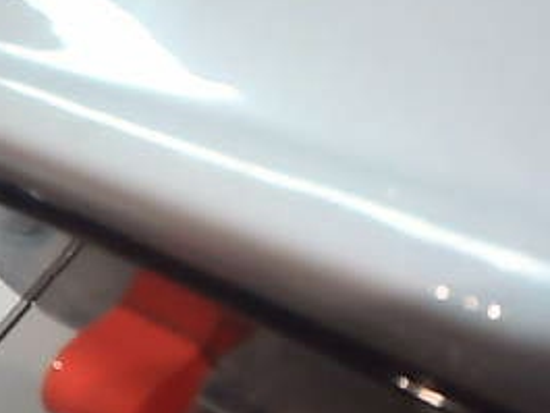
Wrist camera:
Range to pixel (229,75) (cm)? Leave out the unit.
9.4

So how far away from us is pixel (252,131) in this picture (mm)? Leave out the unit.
87

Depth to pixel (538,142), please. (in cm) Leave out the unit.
7.7

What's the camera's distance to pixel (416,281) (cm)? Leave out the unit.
7.2

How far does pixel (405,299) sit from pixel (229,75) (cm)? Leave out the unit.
3.3

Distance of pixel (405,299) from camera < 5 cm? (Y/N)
N

